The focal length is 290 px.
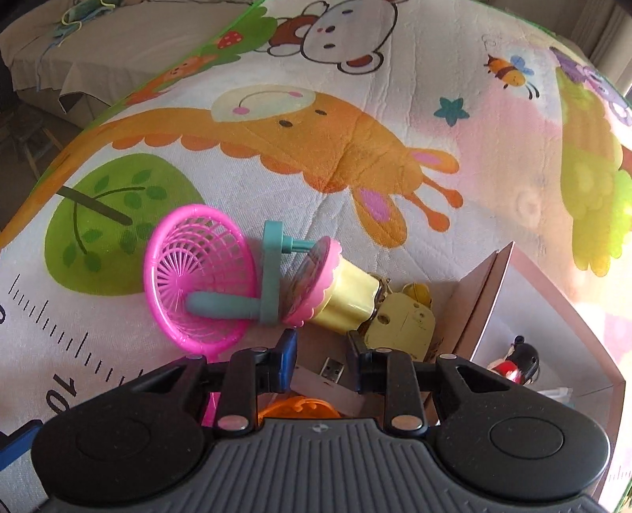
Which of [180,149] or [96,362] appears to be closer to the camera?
[96,362]

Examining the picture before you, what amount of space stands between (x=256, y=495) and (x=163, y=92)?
0.496 m

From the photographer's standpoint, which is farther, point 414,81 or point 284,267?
point 414,81

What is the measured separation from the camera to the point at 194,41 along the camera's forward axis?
0.504 metres

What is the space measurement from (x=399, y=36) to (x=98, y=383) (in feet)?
1.764

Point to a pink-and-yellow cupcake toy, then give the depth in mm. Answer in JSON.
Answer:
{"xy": [340, 292], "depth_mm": 153}

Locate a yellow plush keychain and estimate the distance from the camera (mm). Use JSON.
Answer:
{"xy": [403, 320], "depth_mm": 172}

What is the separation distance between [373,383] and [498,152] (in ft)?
1.083

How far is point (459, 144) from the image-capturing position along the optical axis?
314 millimetres

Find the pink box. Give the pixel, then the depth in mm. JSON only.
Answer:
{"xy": [494, 300], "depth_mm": 141}

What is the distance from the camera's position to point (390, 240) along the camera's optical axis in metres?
0.231

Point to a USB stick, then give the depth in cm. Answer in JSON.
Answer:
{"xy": [332, 369], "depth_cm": 17.3}

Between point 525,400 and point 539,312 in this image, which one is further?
point 539,312

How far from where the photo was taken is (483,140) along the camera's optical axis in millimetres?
299

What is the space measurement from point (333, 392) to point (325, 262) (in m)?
0.080

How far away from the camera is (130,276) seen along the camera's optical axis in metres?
0.175

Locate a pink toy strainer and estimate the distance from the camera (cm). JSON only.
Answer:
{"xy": [198, 272], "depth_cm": 16.7}

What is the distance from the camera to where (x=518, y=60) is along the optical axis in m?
0.254

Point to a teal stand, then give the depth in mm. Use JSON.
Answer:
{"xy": [273, 276], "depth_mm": 174}

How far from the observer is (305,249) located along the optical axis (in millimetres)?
194

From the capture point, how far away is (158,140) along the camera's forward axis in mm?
237

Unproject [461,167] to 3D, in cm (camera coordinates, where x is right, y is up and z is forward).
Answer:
(16.8, 11.7, 30.9)

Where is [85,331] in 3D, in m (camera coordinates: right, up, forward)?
(-0.159, -0.045, 0.148)
